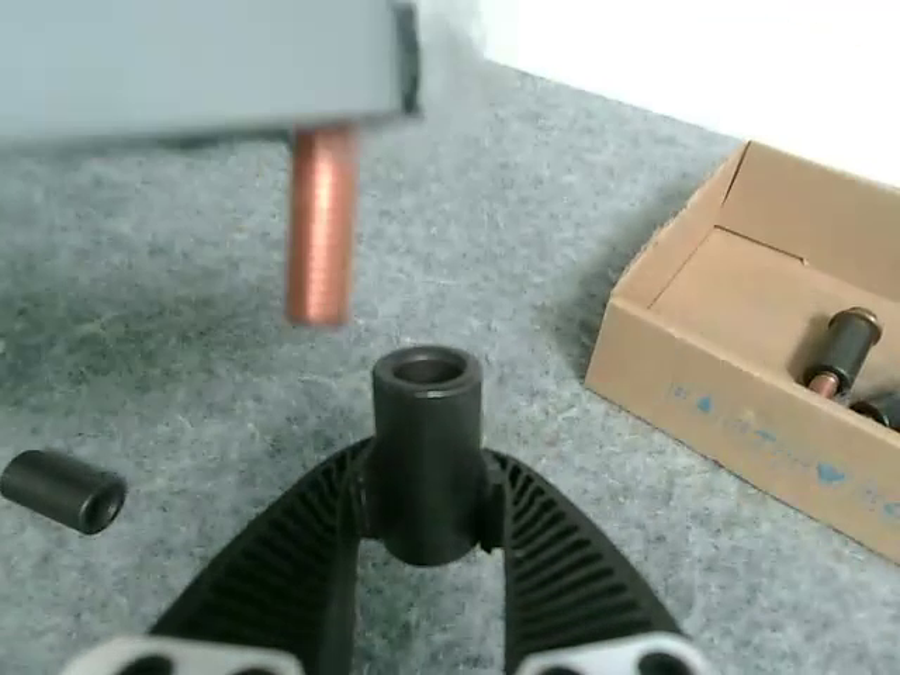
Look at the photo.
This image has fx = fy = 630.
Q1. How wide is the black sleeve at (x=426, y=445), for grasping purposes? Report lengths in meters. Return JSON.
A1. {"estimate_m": 0.020}

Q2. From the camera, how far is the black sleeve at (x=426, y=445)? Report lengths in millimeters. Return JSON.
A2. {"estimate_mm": 103}

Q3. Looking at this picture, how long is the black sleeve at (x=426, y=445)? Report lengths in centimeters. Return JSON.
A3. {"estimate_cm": 3.9}

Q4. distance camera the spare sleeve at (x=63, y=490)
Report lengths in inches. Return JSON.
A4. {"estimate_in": 7.8}

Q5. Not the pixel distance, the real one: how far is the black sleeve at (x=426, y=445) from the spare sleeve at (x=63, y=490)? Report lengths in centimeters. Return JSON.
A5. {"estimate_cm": 15.6}

